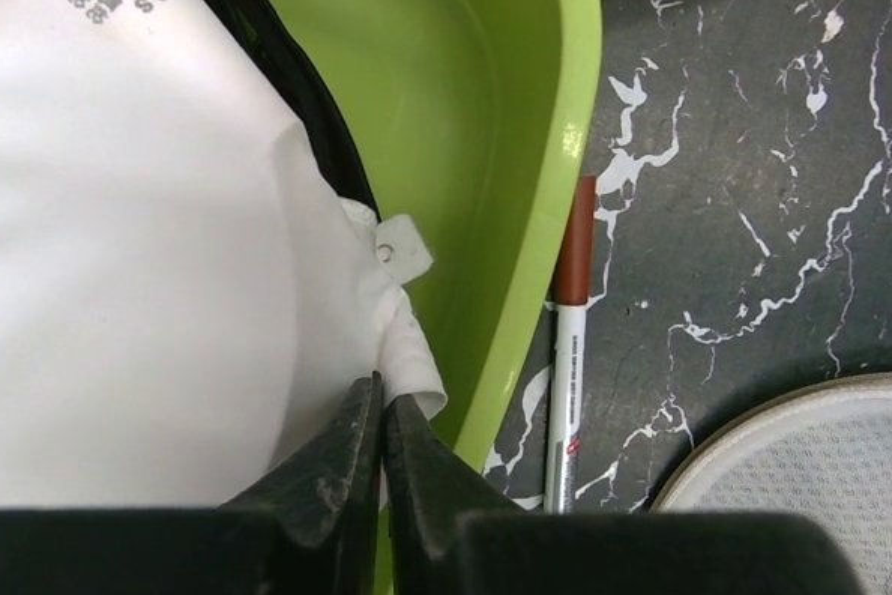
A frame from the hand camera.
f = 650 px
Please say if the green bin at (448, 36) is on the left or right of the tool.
Right
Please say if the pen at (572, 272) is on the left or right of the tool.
Right
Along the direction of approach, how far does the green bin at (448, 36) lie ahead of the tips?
118 millimeters
